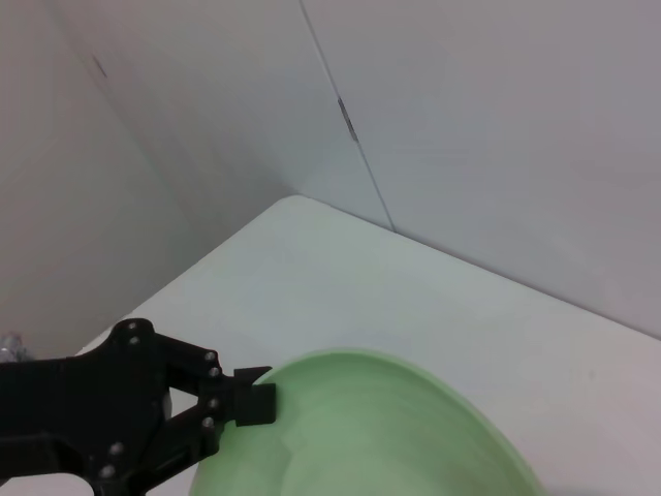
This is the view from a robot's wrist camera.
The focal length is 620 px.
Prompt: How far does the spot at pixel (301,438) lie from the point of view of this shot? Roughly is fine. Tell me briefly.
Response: About 278 millimeters from the camera.

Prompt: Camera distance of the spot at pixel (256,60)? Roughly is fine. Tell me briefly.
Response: Maybe 671 millimeters.

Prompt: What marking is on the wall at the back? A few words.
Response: A thin, dark seam line

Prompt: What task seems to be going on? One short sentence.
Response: A robot gripper seems to be grasping a green, round-edged dish by its rim.

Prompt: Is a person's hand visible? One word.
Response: No

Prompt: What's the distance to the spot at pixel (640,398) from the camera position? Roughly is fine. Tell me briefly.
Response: That's 431 millimeters.

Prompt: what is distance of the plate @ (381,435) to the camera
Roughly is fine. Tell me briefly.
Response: I'd estimate 268 millimeters.

